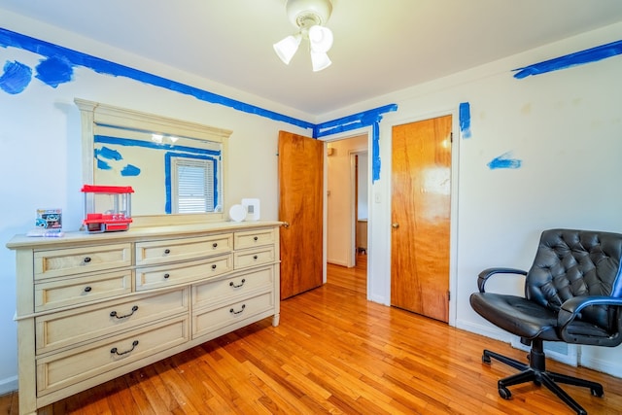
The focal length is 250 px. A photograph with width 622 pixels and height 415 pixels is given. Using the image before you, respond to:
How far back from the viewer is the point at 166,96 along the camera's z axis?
7.36 ft

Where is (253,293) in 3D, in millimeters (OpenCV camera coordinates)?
(-516, 763, 2260)

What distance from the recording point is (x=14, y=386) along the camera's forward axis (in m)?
1.61

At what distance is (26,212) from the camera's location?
1654mm

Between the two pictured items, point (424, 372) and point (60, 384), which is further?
point (424, 372)

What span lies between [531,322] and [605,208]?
3.51 feet

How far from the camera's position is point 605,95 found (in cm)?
176

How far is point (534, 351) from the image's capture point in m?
1.63

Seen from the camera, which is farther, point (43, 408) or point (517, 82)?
point (517, 82)

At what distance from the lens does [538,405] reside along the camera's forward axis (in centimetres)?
148

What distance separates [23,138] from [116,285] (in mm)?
1159

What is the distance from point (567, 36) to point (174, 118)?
3128 millimetres

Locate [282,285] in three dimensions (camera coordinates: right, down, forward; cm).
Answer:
(-35, 94, 305)

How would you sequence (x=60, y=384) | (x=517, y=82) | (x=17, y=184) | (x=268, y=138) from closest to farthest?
1. (x=60, y=384)
2. (x=17, y=184)
3. (x=517, y=82)
4. (x=268, y=138)

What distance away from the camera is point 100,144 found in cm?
190

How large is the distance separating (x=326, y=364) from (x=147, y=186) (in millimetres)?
1999

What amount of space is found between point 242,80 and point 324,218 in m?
2.00

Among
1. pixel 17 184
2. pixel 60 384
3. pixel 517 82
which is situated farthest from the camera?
pixel 517 82

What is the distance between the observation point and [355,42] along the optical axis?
6.18 feet

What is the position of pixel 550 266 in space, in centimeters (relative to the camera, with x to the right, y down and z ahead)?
(170, 42, 180)

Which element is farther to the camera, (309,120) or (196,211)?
(309,120)

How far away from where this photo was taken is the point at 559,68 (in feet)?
6.24

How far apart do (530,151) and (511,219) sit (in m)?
0.56
